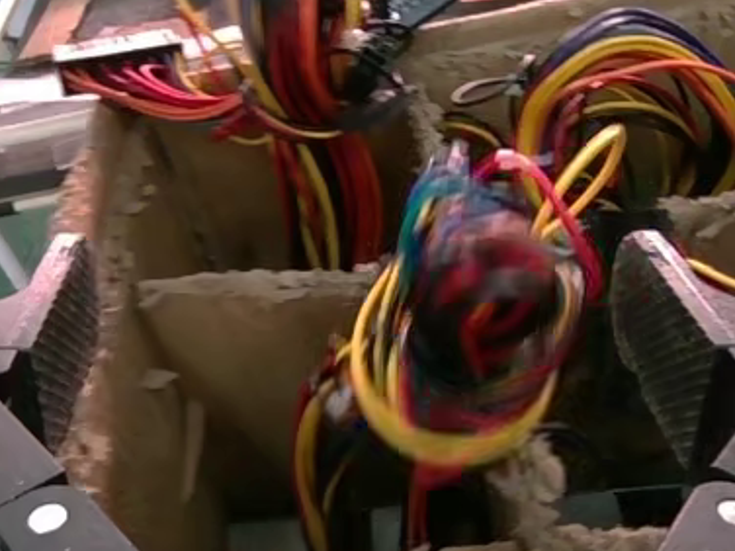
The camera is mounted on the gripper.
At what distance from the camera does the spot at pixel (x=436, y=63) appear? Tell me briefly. I'd estimate 274 mm.
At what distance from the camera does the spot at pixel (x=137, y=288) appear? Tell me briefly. I'd estimate 250 mm.
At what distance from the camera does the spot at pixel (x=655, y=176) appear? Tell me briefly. I'd estimate 277 mm.
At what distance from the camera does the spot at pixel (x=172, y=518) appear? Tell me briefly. I'd estimate 243 mm.
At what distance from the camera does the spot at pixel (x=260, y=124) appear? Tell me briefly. I'd estimate 257 mm.
